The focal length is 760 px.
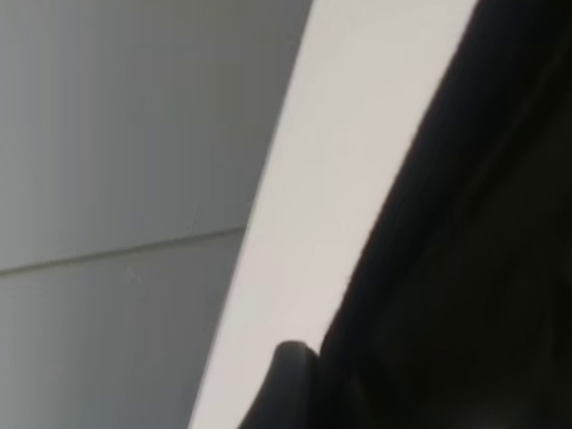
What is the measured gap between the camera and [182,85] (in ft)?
1.846

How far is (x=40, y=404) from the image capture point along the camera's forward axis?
0.653 metres

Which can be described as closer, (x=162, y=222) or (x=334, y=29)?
(x=334, y=29)

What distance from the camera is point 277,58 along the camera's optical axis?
60.5 cm

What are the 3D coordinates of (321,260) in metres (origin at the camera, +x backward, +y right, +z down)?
(-0.432, 0.020, 0.026)

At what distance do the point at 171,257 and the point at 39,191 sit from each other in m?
0.134

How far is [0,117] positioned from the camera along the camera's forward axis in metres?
0.507

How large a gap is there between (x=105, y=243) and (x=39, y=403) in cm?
15.8

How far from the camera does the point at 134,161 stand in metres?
0.578

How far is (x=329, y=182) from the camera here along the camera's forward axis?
0.423m

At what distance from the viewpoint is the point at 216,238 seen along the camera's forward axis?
67.1 cm

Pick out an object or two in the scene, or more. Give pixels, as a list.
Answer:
- black cloth [536, 197]

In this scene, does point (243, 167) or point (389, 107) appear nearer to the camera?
point (389, 107)

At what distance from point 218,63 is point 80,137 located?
11.6cm

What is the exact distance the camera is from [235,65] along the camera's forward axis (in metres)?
0.583

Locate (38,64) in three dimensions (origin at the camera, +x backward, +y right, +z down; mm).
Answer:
(-502, -163, -99)

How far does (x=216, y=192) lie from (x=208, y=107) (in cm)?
8.4
